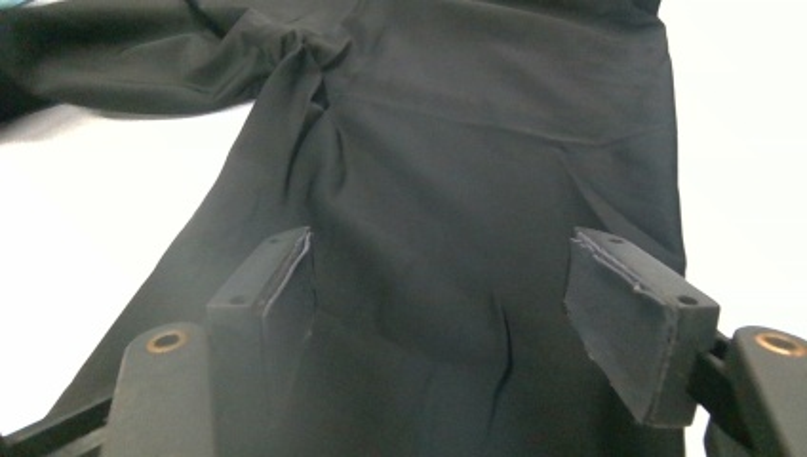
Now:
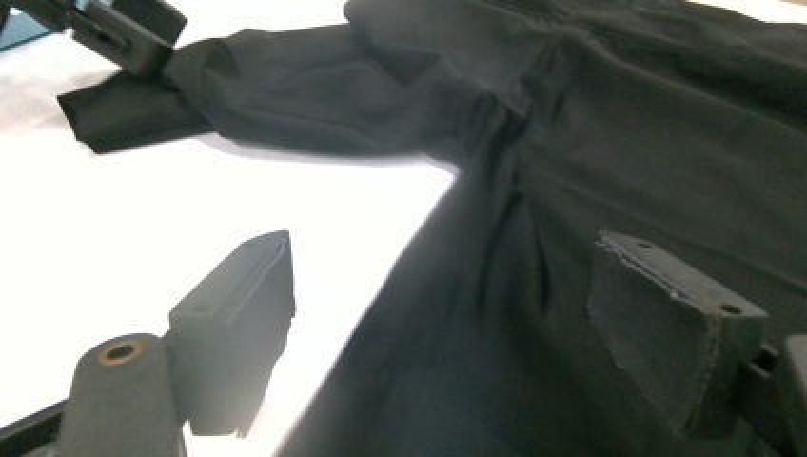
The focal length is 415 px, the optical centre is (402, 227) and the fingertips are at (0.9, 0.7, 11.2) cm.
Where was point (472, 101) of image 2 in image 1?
[279, 43]
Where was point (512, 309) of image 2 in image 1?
[310, 199]
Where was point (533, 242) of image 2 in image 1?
[336, 147]
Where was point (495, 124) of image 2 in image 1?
[290, 55]
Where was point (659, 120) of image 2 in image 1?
[464, 37]
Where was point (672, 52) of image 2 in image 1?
out of view
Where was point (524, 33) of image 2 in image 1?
out of view
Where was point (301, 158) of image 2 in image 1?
[144, 123]
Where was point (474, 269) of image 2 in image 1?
[279, 175]
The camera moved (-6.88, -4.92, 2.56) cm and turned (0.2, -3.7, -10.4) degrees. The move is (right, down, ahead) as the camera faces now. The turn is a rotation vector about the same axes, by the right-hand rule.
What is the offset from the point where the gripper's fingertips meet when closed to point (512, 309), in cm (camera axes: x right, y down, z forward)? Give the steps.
In image 1: (310, 199)
Lens distortion: small
With the camera's turn undone = (310, 199) rotated by (-0.2, 3.7, 10.4) degrees = (344, 187)
Parallax in x = 344 − 512 = -168 px
Pixels from centre = 344 − 402 = -58 px
Depth = (focal length × move right − pixels from centre × move ahead) ÷ parallax = (415 × (-6.88) − (-58) × 2.56) ÷ (-168) = (-2855.2 − (-148.48)) ÷ (-168) = -2706.72 ÷ (-168) = 16.1 cm
Right of the camera = (x − centre x) × depth ÷ focal length = (512 − 402) × 16.1 ÷ 415 = 4.3 cm
Down from the camera = (y − centre y) × depth ÷ focal length = (309 − 227) × 16.1 ÷ 415 = 3.2 cm
Offset = (right, down, depth) − fingertips = (4.3, 3.2, 16.1) − (0.9, 0.7, 11.2) = (3.4, 2.5, 4.9) cm
Is that point where the fingertips would close? no
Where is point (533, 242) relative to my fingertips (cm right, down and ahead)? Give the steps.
In image 1: (336, 147)
Lens distortion: small
With the camera's turn undone = (336, 147) rotated by (-0.2, 3.7, 10.4) degrees = (378, 141)
Parallax in x = 378 − 533 = -155 px
Pixels from centre = 378 − 402 = -24 px
Depth = (focal length × move right − pixels from centre × move ahead) ÷ parallax = (415 × (-6.88) − (-24) × 2.56) ÷ (-155) = (-2855.2 − (-61.44)) ÷ (-155) = -2793.76 ÷ (-155) = 18.0 cm
Right of the camera = (x − centre x) × depth ÷ focal length = (533 − 402) × 18.0 ÷ 415 = 5.7 cm
Down from the camera = (y − centre y) × depth ÷ focal length = (242 − 227) × 18.0 ÷ 415 = 0.7 cm
Offset = (right, down, depth) − fingertips = (5.7, 0.7, 18.0) − (0.9, 0.7, 11.2) = (4.8, 0.0, 6.8) cm
Is that point where the fingertips would close? no
